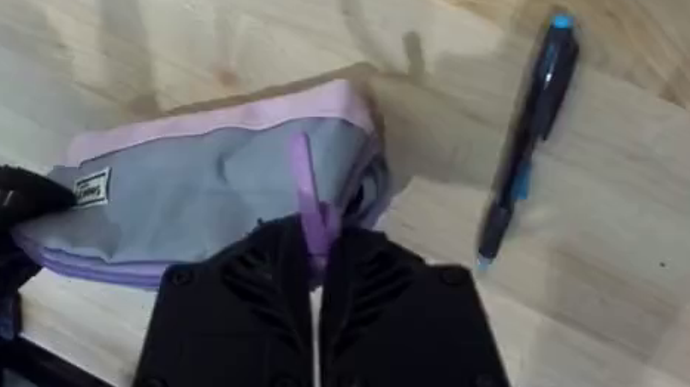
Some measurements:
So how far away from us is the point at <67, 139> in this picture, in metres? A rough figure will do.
approximately 0.36 m
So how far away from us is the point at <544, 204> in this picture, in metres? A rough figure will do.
approximately 0.29 m
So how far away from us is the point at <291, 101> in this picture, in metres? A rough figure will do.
approximately 0.27 m
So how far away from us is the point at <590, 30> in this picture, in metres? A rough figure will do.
approximately 0.24 m
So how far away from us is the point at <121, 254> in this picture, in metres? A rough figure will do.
approximately 0.26 m
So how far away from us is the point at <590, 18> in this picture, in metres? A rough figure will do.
approximately 0.24 m
